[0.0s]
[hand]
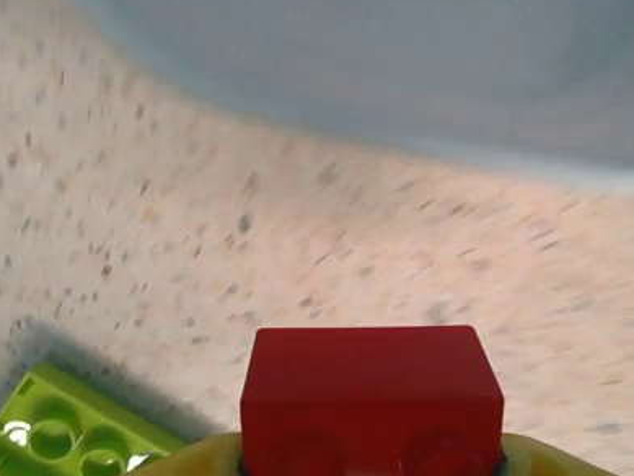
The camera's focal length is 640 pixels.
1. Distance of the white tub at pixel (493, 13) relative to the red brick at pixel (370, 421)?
137 mm.
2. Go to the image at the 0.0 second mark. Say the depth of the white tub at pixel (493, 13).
174 mm.
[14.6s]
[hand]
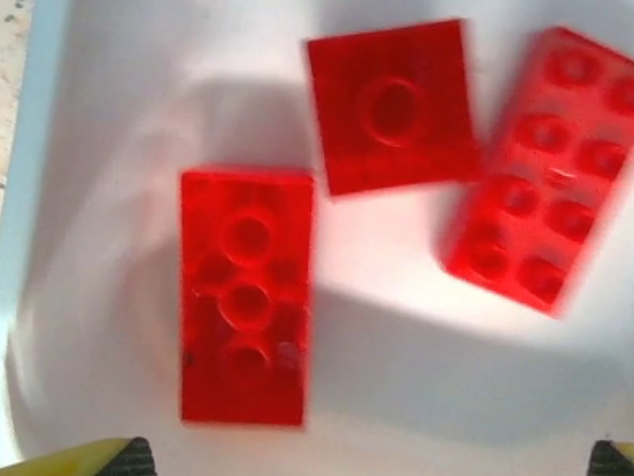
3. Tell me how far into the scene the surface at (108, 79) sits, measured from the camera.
168 mm.
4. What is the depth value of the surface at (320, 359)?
182 mm.
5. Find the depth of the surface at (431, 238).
172 mm.
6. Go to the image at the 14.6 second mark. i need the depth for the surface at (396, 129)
124 mm.
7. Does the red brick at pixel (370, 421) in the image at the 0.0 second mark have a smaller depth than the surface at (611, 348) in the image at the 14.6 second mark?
Yes.
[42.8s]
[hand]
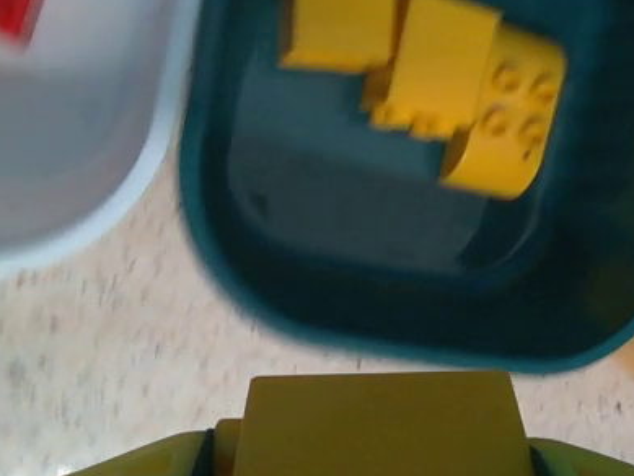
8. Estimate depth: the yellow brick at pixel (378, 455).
83 mm.
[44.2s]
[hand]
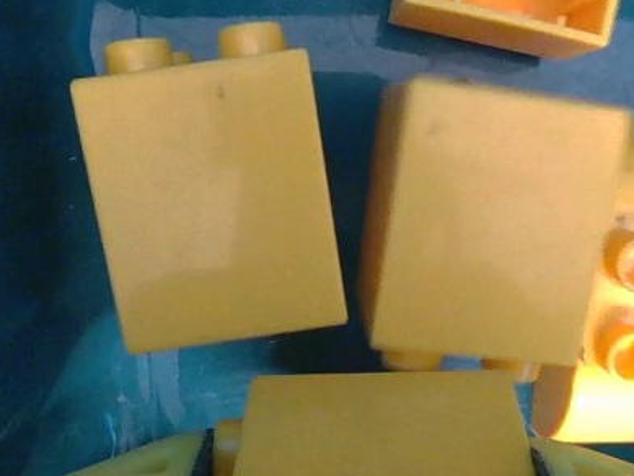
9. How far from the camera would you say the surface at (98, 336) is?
120 mm.
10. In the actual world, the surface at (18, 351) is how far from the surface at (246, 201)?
44 mm.
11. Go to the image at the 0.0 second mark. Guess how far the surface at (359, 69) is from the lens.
176 mm.
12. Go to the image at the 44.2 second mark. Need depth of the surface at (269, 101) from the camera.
85 mm.
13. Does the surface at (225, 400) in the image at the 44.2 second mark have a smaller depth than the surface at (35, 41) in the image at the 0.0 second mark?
Yes.
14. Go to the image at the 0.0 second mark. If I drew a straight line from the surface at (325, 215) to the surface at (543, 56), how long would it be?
77 mm.
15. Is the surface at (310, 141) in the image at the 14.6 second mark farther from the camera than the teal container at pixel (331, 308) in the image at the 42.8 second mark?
No.
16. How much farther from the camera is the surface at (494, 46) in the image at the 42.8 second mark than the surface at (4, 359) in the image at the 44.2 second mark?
126 mm.
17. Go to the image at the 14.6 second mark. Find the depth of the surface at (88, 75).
168 mm.
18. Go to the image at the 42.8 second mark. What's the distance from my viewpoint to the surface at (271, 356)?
244 mm.
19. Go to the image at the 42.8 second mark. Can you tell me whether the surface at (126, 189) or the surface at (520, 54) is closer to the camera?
The surface at (126, 189).
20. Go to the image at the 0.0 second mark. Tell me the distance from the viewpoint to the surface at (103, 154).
177 mm.
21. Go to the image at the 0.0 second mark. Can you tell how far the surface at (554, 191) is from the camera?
186 mm.
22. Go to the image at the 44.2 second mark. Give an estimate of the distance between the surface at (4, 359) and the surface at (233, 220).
41 mm.
